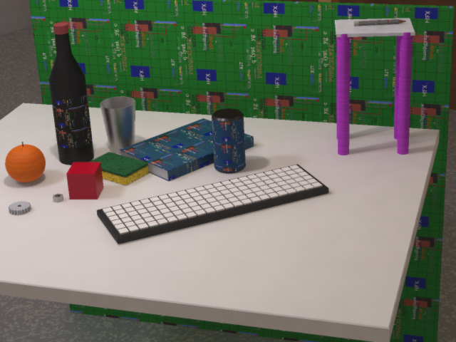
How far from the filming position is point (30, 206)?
6.224ft

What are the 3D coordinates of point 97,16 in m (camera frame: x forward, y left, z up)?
(2.437, 0.328, 0.387)

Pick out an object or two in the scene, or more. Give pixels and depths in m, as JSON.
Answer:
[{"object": "can", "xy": [229, 140], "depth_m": 1.979}, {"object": "sponge", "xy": [121, 168], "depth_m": 2.002}]

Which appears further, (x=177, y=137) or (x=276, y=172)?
(x=177, y=137)

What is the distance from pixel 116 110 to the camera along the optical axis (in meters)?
2.082

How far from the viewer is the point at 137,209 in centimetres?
184.4

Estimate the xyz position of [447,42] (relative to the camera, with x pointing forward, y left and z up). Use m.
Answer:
(2.212, -0.499, 0.293)

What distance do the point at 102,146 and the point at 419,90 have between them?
2.454 feet

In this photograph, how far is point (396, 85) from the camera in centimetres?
208.9

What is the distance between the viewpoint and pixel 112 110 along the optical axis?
81.94 inches

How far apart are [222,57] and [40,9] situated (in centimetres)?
49.0

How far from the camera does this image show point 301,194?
188.1cm

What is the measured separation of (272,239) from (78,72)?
0.583 m

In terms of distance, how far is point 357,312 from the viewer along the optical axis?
1519 mm

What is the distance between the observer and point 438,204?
238.4 cm

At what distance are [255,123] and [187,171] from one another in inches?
11.99

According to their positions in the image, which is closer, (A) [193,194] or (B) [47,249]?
(B) [47,249]

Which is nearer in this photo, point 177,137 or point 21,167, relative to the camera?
point 21,167
